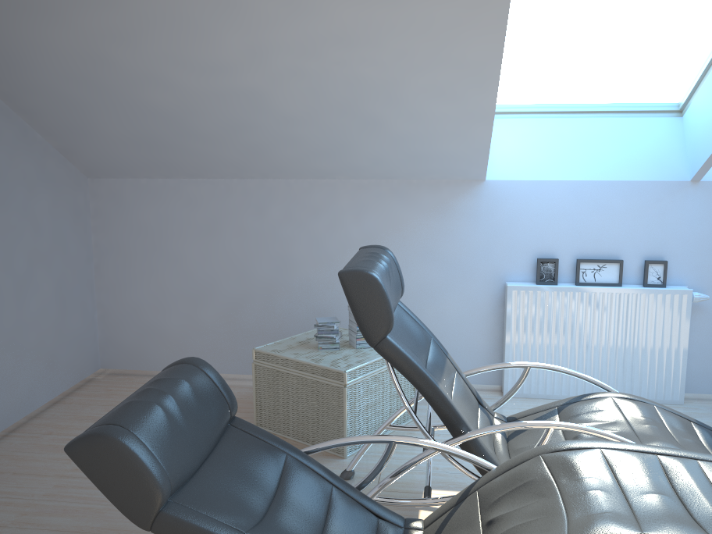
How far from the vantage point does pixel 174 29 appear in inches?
132

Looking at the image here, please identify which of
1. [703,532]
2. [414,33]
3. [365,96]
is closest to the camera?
[703,532]

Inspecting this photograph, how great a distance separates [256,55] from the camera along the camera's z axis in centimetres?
352

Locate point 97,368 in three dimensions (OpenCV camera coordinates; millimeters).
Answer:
(-1983, 775, 5304)

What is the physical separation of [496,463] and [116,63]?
9.04ft

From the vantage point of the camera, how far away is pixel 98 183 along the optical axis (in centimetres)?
510

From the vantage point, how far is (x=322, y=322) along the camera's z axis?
165 inches

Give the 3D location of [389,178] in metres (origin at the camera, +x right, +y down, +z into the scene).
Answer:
(0.24, -0.61, 4.80)

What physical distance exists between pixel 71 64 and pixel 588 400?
3167mm

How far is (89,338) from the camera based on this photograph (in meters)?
5.18

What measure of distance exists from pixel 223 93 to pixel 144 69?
439 millimetres

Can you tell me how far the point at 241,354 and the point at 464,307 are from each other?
1.69 meters

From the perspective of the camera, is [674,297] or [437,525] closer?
[437,525]

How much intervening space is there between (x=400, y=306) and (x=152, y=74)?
72.5 inches

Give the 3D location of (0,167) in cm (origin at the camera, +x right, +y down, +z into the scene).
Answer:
(-211, -59, 410)

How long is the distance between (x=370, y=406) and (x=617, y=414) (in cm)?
142

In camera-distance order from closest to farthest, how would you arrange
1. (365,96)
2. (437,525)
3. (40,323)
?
(437,525)
(365,96)
(40,323)

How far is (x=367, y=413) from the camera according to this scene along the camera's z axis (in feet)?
13.3

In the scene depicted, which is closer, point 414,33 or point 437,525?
point 437,525

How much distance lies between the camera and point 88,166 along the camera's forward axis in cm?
491

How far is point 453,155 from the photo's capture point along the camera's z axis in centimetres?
443

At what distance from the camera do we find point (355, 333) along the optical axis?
4234mm

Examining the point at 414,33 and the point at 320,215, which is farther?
the point at 320,215
